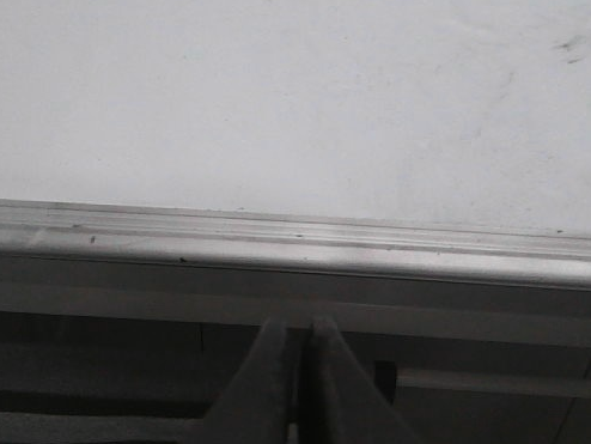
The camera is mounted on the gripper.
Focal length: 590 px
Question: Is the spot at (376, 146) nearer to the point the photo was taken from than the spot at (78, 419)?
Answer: yes

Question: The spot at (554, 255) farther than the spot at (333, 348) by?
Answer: ~4.6 in

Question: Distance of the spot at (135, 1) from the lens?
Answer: ~8.7 in

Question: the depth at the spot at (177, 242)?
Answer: ~8.3 in

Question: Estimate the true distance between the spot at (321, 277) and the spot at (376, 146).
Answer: ~2.1 in

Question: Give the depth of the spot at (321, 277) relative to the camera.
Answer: ~8.5 in

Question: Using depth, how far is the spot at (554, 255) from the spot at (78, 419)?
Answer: ~9.9 in

